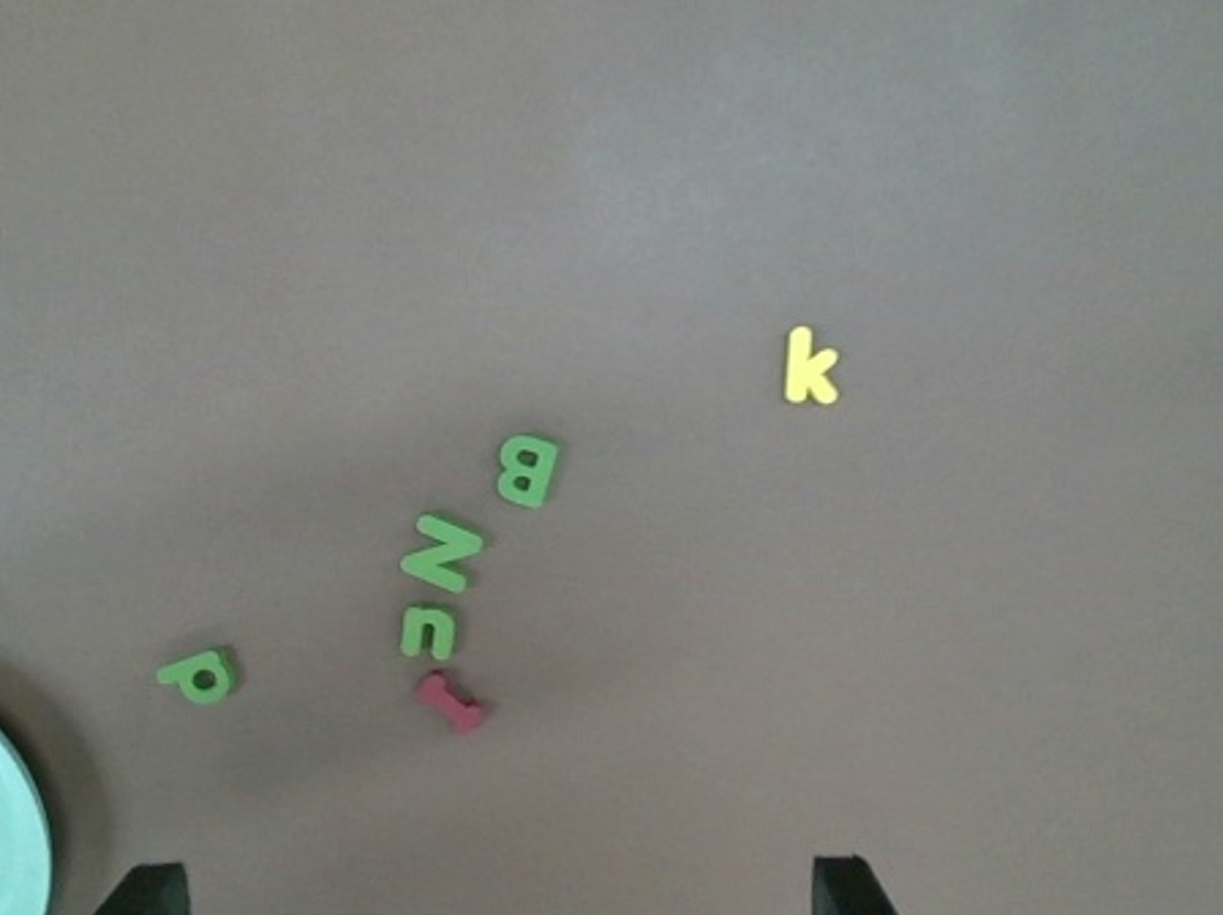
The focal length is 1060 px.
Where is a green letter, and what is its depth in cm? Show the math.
Location: (527, 458)
Edge pixels: (518, 506), (532, 436)
Size in the image = sqrt((532 - 518)^2 + (506 - 436)^2) = 71 px
True size ≈ 3.3 cm
Depth = focal length * true size / size in the image = 1060 * 3.3 / 71 = 49.3 cm
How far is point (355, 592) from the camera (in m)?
0.50
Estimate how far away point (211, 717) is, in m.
0.51
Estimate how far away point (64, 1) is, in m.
0.46
